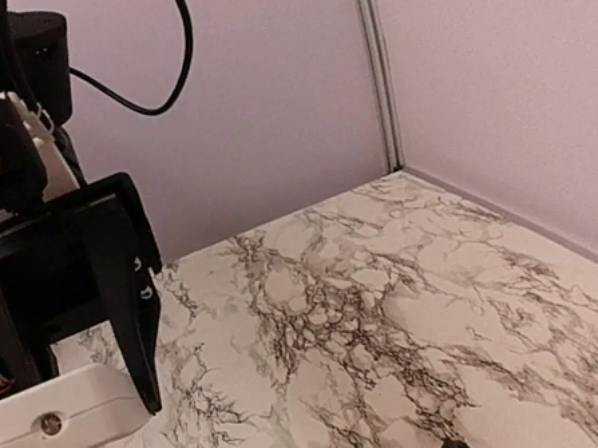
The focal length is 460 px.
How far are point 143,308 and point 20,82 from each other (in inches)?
5.02

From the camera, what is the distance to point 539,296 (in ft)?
1.62

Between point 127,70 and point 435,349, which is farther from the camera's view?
point 127,70

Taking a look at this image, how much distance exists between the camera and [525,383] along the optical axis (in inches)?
15.45

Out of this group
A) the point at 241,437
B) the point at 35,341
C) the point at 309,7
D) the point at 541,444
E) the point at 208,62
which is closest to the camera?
the point at 35,341

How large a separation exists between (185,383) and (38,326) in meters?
0.33

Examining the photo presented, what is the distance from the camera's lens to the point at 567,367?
15.53 inches

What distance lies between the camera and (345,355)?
1.595 feet

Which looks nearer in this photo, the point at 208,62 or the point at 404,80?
the point at 208,62

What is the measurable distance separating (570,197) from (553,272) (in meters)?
0.12

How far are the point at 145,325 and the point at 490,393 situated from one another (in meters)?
0.34

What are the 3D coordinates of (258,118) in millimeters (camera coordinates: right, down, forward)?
(-70, -190, 812)

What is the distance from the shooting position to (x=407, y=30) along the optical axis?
77.1 cm

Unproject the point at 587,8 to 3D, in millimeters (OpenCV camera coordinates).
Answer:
(350, -255, 438)

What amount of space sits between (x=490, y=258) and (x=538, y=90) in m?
0.24

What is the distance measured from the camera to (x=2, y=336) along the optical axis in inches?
5.73

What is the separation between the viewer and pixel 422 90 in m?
0.81

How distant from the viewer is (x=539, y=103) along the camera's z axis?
0.57 metres

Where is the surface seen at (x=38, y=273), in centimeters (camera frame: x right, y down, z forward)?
(-11.5, 2.1, 18.1)

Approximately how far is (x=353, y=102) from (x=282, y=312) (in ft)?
1.63

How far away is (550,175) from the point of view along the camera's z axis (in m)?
0.60

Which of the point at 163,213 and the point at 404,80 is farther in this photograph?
the point at 404,80

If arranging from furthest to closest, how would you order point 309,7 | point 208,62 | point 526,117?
point 309,7, point 208,62, point 526,117
